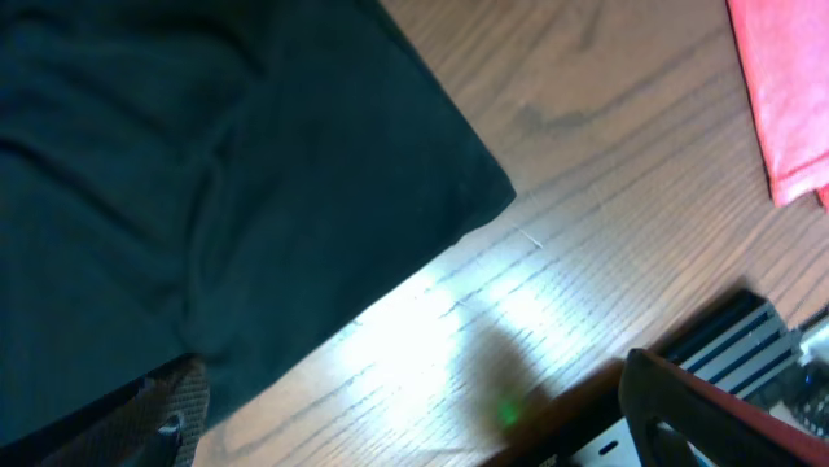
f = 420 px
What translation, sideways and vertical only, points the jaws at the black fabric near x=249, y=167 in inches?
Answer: Left 3.7 inches; up 0.2 inches.
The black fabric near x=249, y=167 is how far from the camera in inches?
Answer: 9.5 inches.
